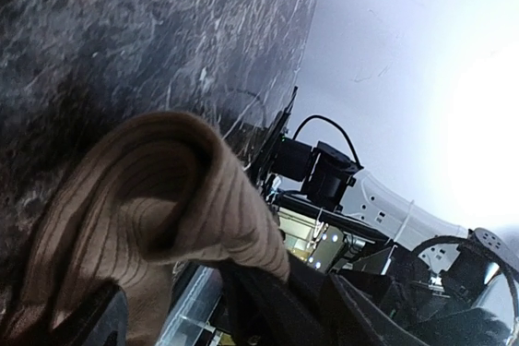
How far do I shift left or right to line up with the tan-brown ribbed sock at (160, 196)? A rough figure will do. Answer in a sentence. To line the gripper up with the tan-brown ribbed sock at (160, 196), it needs to move 20 millimetres left.
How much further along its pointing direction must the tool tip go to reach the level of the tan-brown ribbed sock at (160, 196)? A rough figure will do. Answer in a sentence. Measured along the approach axis, the fingertips are short of the tan-brown ribbed sock at (160, 196) by 19 millimetres.
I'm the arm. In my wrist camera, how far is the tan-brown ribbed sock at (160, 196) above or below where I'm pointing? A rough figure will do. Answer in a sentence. In the eye-in-hand camera, the up/down gap between the gripper's aim and the tan-brown ribbed sock at (160, 196) is 25 millimetres up.
